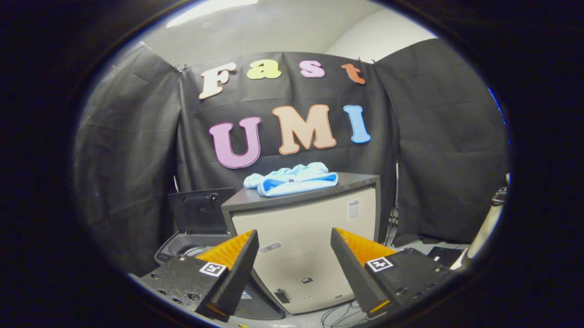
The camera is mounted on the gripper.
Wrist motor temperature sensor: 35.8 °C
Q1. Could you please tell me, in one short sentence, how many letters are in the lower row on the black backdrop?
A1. There are three letters in the lower row.

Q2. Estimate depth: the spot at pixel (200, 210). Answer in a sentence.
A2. The picture puts the spot at pixel (200, 210) at a depth of 54.1cm.

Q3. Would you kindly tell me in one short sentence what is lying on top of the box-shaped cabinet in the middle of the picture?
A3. It is a crumpled piece of light blue fabric.

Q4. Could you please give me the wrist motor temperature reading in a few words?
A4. It reads 35.8 °C.

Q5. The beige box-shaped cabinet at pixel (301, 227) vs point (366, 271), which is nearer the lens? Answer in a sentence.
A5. Of the beige box-shaped cabinet at pixel (301, 227) and point (366, 271), the lower depth value goes to point (366, 271).

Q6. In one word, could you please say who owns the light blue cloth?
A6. Unknown

